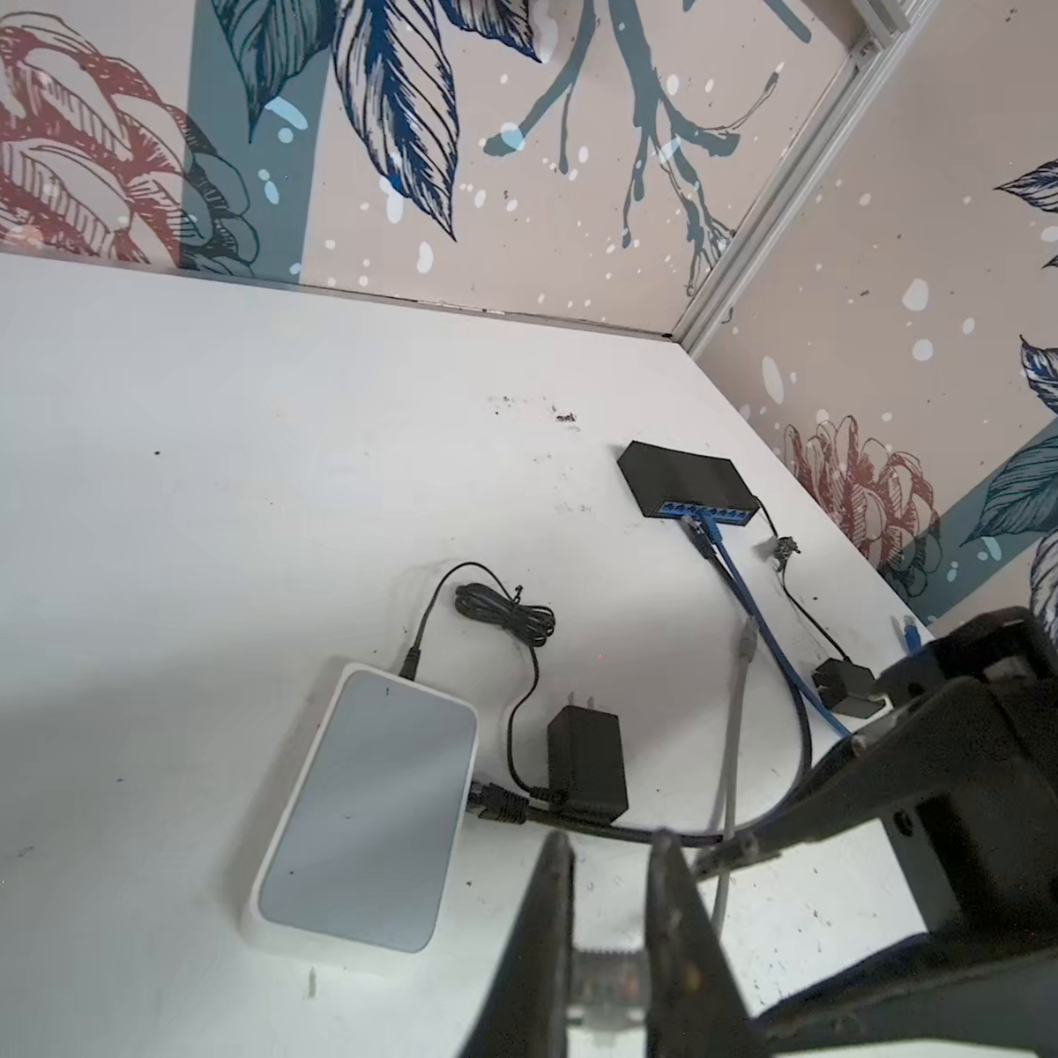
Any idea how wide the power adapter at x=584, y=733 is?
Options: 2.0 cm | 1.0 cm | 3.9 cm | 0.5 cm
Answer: 3.9 cm
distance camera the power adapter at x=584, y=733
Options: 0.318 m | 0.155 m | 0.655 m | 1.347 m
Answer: 0.318 m
